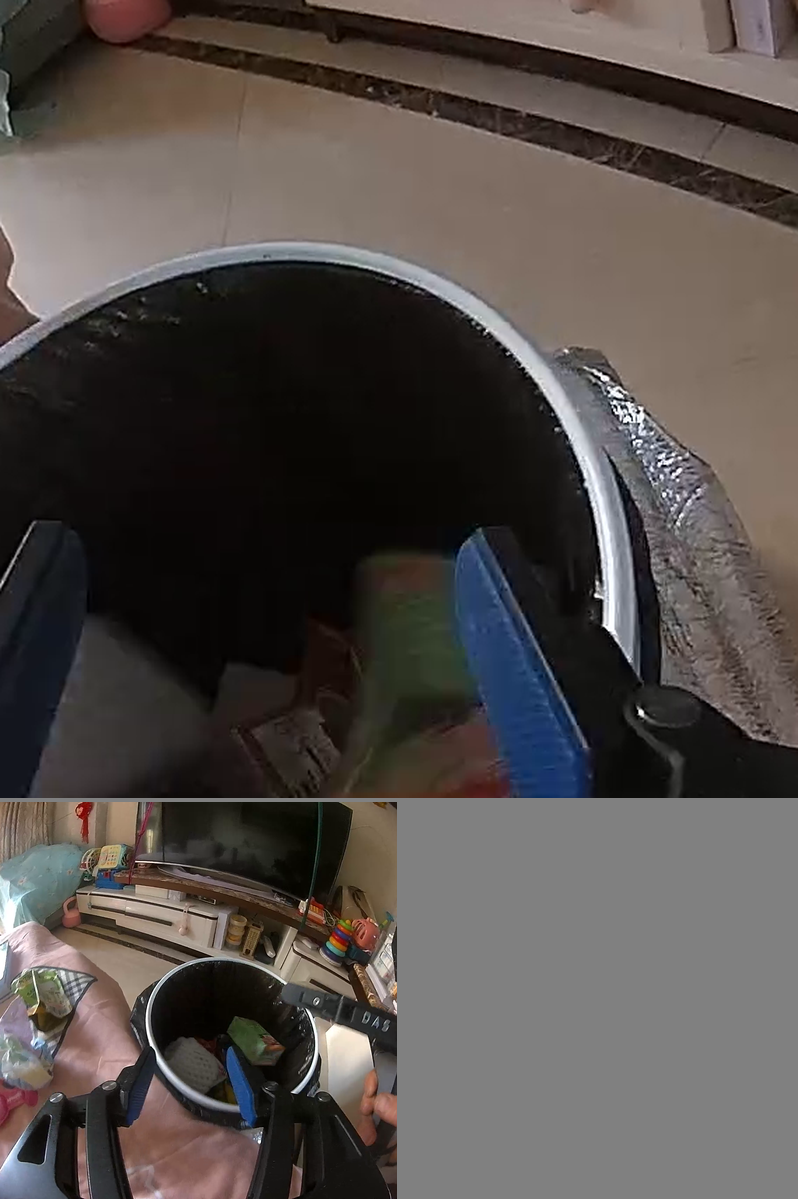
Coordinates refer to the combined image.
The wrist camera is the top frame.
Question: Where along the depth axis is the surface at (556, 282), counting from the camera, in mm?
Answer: 867 mm

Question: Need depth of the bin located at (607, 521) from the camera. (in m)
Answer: 0.145 m

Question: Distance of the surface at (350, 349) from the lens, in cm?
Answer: 21.9 cm

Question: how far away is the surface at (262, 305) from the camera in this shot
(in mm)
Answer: 222 mm

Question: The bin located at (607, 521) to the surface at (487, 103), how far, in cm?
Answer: 101.4 cm

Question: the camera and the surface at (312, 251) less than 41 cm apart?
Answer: Yes

